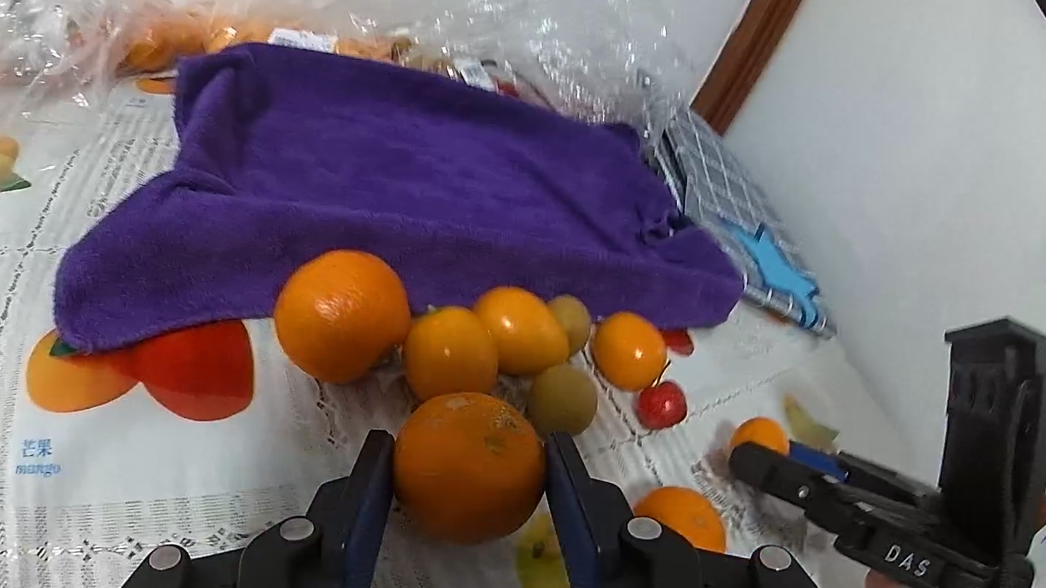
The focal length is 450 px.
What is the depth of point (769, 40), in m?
0.51
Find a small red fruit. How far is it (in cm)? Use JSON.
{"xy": [661, 406], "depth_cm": 18.3}
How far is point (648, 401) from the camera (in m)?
0.19
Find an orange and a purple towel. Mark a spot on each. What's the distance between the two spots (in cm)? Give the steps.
Orange: at (470, 462), depth ≈ 10.0 cm
Purple towel: at (306, 154), depth ≈ 22.6 cm
Gap across the image ≈ 15.5 cm
Depth gap = 22.6 − 10.0 = 12.6 cm
Total distance = √(gap across the image² + depth gap²) = √(15.5² + 12.6²) = 20.0 cm
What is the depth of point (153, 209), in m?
0.12
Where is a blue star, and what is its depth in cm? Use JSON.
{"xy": [780, 277], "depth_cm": 38.0}
